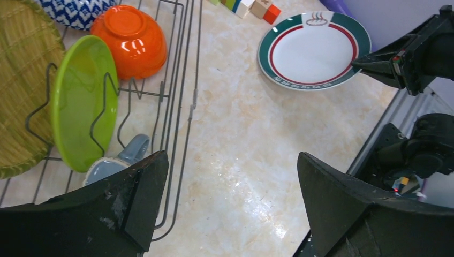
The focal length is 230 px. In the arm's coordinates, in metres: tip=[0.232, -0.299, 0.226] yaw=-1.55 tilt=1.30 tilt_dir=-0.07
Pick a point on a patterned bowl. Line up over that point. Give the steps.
Patterned bowl: pixel (74, 13)
Spot straight below the gripper: (186, 197)
Gap right in the image ≈ -0.180 m
Gap up in the image ≈ 0.229 m
Image right, in the arm's axes = (cos(yaw), sin(yaw)) = (cos(-1.55), sin(-1.55)) = (0.021, -1.000)
Image up, in the arm's axes = (-sin(yaw), cos(yaw)) = (1.000, 0.021)
Move = gap right * image right + gap up * image up = -0.180 * (0.021, -1.000) + 0.229 * (1.000, 0.021) = (0.225, 0.185) m
Goal = tip + move = (0.232, -0.299) + (0.225, 0.185) = (0.457, -0.114) m
Length of the move = sqrt(0.225^2 + 0.185^2) = 0.291 m
Lined up already (within 0.02 m)? 0.291 >= 0.02, so no
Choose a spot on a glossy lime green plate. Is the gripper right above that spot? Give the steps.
Glossy lime green plate: pixel (77, 93)
Spot straight below the gripper: (186, 197)
Gap right in the image ≈ -0.126 m
Gap up in the image ≈ 0.077 m
Image right, in the arm's axes = (cos(yaw), sin(yaw)) = (cos(-1.55), sin(-1.55)) = (0.021, -1.000)
Image up, in the arm's axes = (-sin(yaw), cos(yaw)) = (1.000, 0.021)
Move = gap right * image right + gap up * image up = -0.126 * (0.021, -1.000) + 0.077 * (1.000, 0.021) = (0.074, 0.128) m
Goal = tip + move = (0.232, -0.299) + (0.074, 0.128) = (0.306, -0.171) m
Length of the move = sqrt(0.074^2 + 0.128^2) = 0.148 m
Lined up (within 0.02 m)? 0.148 >= 0.02, so no
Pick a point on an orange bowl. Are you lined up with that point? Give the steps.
Orange bowl: pixel (128, 29)
Spot straight below the gripper: (186, 197)
Gap right in the image ≈ -0.104 m
Gap up in the image ≈ 0.197 m
Image right, in the arm's axes = (cos(yaw), sin(yaw)) = (cos(-1.55), sin(-1.55)) = (0.021, -1.000)
Image up, in the arm's axes = (-sin(yaw), cos(yaw)) = (1.000, 0.021)
Move = gap right * image right + gap up * image up = -0.104 * (0.021, -1.000) + 0.197 * (1.000, 0.021) = (0.195, 0.108) m
Goal = tip + move = (0.232, -0.299) + (0.195, 0.108) = (0.427, -0.191) m
Length of the move = sqrt(0.195^2 + 0.108^2) = 0.223 m
Lined up (within 0.02 m)? 0.223 >= 0.02, so no
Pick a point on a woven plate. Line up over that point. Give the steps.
Woven plate: pixel (32, 46)
Spot straight below the gripper: (186, 197)
Gap right in the image ≈ -0.191 m
Gap up in the image ≈ 0.138 m
Image right, in the arm's axes = (cos(yaw), sin(yaw)) = (cos(-1.55), sin(-1.55)) = (0.021, -1.000)
Image up, in the arm's axes = (-sin(yaw), cos(yaw)) = (1.000, 0.021)
Move = gap right * image right + gap up * image up = -0.191 * (0.021, -1.000) + 0.138 * (1.000, 0.021) = (0.134, 0.194) m
Goal = tip + move = (0.232, -0.299) + (0.134, 0.194) = (0.366, -0.105) m
Length of the move = sqrt(0.134^2 + 0.194^2) = 0.236 m
Lined up already (within 0.02 m)? 0.236 >= 0.02, so no
